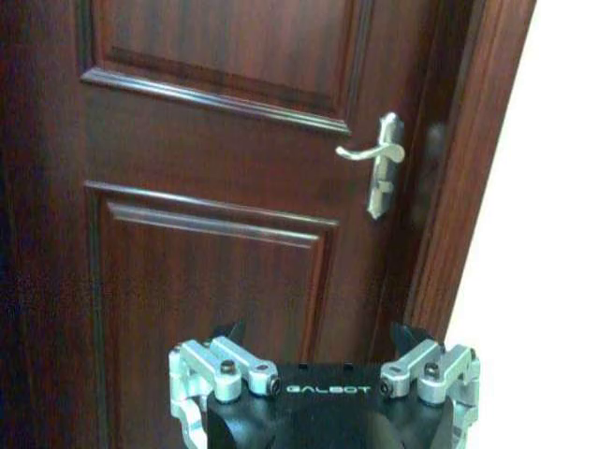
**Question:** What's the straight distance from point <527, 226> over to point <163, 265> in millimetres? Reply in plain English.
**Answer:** A straight line from point <527, 226> to point <163, 265> would be 674 millimetres long.

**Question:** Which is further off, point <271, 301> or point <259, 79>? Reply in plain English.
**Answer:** Between point <271, 301> and point <259, 79>, the one lying at greater depth is point <271, 301>.

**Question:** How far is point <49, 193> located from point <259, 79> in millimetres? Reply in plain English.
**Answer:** Straight-line distance, point <49, 193> to point <259, 79>: 402 millimetres.

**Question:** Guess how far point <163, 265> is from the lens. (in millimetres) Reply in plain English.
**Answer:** From the viewpoint of this photo, point <163, 265> is 594 millimetres away.

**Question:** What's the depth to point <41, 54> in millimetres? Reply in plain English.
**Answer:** The distance between the lens and point <41, 54> is 482 millimetres.

